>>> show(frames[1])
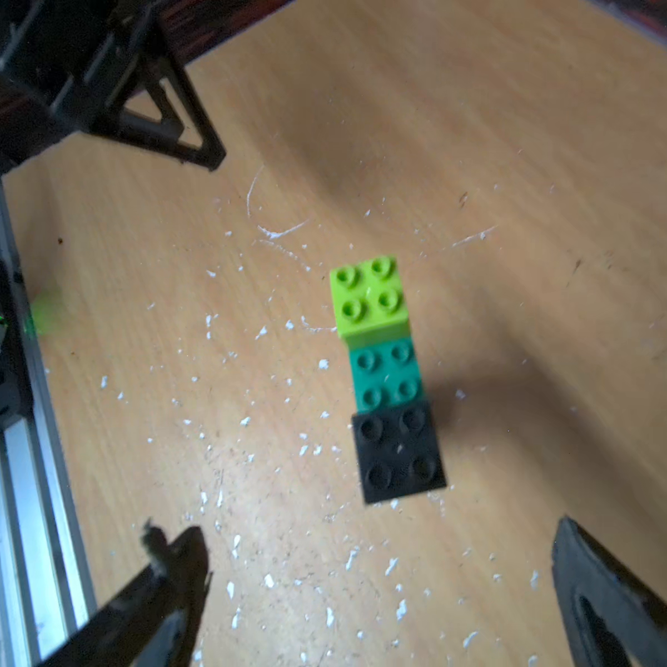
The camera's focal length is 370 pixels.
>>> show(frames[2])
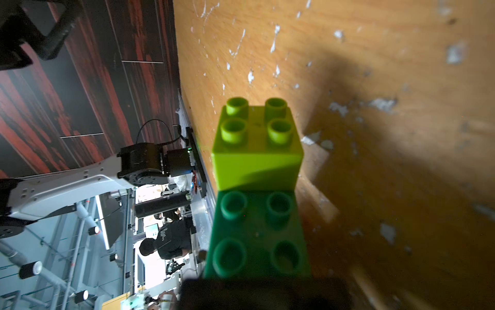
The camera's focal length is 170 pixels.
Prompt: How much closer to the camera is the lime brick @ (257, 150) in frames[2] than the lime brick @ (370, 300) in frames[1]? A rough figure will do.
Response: 10 cm.

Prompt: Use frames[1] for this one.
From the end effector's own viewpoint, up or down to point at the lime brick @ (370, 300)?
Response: Up.

